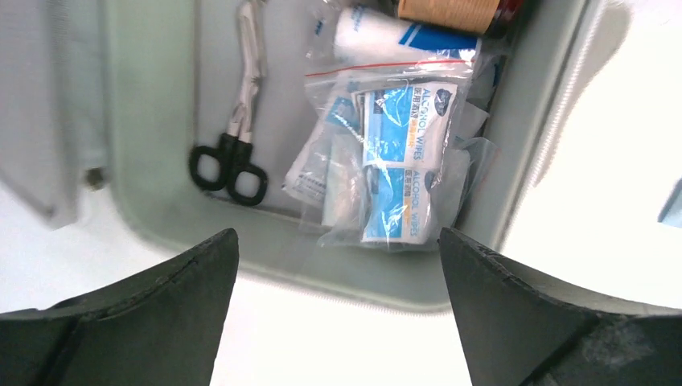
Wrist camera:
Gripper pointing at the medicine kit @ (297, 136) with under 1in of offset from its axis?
no

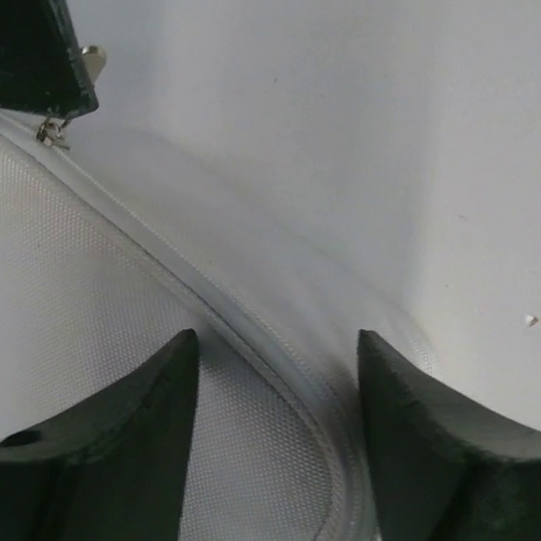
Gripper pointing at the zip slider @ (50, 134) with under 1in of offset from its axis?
no

